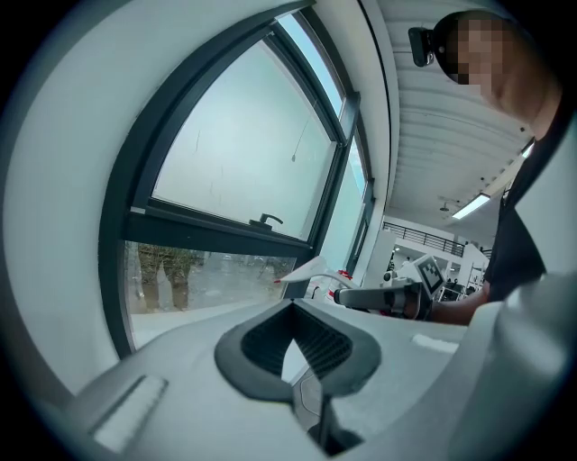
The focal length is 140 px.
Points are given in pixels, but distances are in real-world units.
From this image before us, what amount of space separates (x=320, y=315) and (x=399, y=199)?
3.940 meters

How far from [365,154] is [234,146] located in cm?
194.9

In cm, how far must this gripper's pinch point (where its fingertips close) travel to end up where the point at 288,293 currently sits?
87.8

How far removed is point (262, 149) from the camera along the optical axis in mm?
480

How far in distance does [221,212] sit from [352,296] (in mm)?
427

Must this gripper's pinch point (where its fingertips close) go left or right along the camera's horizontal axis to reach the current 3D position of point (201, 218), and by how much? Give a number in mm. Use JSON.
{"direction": "left", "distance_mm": 242}

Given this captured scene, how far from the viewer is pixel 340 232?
4.955 ft

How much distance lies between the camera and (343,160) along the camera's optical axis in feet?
2.742

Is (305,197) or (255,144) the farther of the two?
(305,197)

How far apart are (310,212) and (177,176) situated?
0.704m

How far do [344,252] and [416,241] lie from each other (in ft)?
12.067

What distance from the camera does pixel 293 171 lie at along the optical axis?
647mm

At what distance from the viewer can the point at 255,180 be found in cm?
49.2

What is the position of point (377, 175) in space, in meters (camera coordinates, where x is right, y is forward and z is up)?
(1.488, 2.005, 0.975)

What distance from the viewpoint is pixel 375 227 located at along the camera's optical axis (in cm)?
288.2

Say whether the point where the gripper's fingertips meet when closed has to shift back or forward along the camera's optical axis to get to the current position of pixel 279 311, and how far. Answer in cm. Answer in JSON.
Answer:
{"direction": "back", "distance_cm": 2.3}

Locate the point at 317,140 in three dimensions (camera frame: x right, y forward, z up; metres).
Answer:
(0.170, 0.752, 0.573)

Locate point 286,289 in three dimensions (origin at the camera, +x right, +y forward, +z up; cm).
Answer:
(-3.2, 91.3, -41.0)

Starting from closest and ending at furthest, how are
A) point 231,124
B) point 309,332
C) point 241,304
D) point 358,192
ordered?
point 309,332 → point 231,124 → point 241,304 → point 358,192

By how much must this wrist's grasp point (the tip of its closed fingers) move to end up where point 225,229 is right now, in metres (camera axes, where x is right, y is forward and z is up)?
(-0.197, 0.263, 0.060)

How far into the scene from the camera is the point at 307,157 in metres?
0.713

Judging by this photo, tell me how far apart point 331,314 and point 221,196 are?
442mm

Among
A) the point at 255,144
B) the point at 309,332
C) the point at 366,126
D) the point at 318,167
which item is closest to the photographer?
the point at 309,332

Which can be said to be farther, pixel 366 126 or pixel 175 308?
pixel 366 126

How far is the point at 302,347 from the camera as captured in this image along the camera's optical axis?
9.1cm

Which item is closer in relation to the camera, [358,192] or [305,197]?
[305,197]

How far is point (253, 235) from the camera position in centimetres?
46.7
